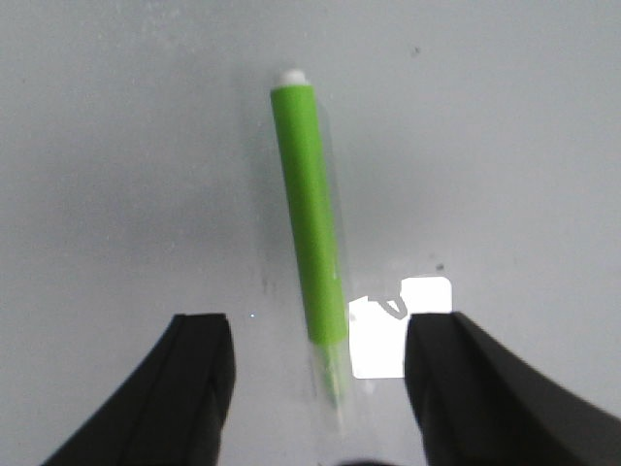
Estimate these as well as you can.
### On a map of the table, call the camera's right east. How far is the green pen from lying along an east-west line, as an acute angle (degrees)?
About 81°

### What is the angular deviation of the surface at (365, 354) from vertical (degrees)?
About 90°

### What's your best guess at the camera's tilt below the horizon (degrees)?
About 83°

